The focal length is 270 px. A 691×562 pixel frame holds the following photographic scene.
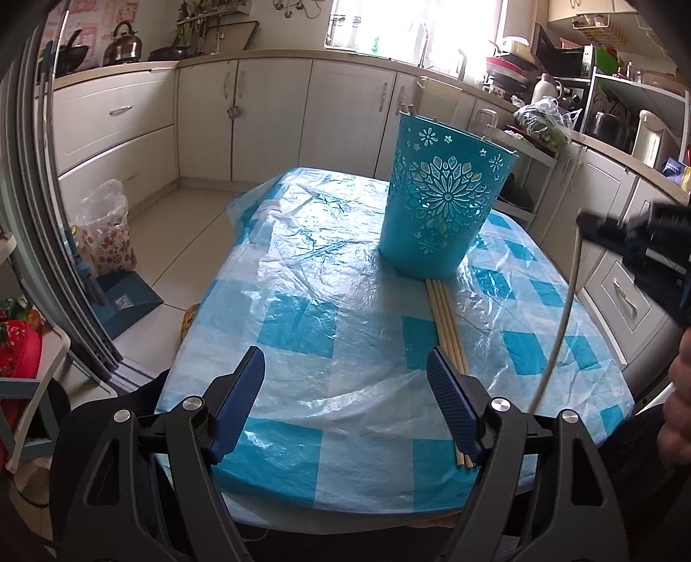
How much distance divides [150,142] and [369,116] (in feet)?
3.519

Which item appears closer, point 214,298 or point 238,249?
point 214,298

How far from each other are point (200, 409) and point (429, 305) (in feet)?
0.726

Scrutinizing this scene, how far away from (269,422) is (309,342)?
2.70 inches

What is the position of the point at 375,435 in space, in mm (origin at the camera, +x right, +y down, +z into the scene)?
(19, 92, 139)

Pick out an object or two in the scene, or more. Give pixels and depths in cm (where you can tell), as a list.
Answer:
- tiled floor (172,241): 92.2 cm
- flowered plastic bag (106,231)
- kettle (124,41)
- dark pan (69,54)
- counter (302,276): 24.3 cm

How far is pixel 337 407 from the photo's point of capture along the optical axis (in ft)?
0.497

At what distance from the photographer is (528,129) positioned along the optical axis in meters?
0.723

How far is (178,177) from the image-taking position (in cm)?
125.2

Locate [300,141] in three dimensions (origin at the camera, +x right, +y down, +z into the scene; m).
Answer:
(-0.203, -0.654, 1.115)

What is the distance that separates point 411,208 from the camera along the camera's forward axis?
0.237 metres

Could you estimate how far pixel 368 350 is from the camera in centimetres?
19.3

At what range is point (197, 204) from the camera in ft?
3.832

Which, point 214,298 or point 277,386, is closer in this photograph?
point 277,386

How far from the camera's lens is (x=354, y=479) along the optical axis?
11.5cm

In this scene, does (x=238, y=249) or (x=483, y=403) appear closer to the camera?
(x=483, y=403)

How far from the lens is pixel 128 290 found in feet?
2.230

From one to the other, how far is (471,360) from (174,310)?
786mm
